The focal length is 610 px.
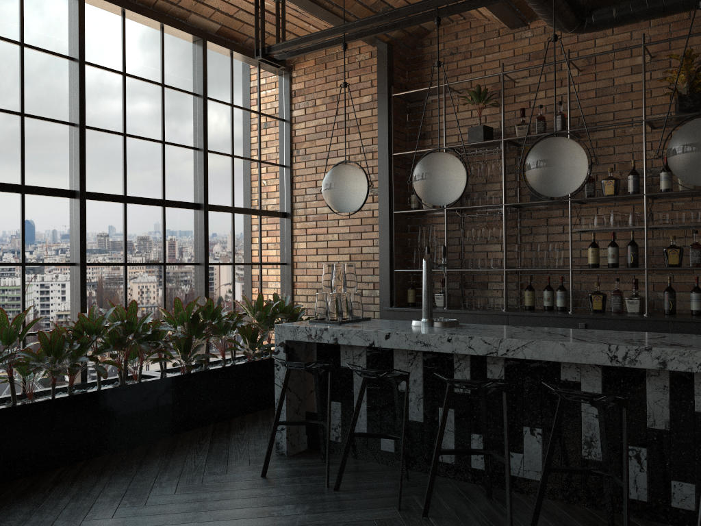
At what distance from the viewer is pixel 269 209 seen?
6.47 metres

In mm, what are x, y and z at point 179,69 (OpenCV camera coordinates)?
(-1553, -1758, 5518)

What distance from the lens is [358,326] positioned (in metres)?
4.02

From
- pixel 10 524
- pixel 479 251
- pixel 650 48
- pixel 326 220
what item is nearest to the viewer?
pixel 10 524

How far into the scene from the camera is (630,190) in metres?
4.85

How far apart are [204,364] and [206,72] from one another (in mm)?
2694

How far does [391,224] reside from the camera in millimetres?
5963

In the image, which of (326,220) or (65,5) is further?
(326,220)

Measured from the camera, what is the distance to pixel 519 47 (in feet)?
18.4

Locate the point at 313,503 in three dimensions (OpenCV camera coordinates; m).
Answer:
(-0.20, 1.31, 3.32)

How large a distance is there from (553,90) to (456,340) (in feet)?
10.1

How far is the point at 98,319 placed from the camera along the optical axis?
4236 millimetres

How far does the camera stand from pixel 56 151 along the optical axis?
15.0 feet

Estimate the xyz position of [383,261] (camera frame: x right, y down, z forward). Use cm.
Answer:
(33, -2, 596)

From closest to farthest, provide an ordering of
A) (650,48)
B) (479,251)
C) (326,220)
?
1. (650,48)
2. (479,251)
3. (326,220)

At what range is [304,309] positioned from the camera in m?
6.32

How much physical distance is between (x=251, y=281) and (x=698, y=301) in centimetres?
400

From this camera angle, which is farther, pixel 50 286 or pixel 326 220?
pixel 326 220

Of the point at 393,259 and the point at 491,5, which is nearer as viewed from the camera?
the point at 491,5

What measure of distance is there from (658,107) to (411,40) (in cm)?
244

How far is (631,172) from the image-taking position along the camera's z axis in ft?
15.9

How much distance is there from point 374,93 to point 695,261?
10.7 feet

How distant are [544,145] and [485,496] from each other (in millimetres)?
1980
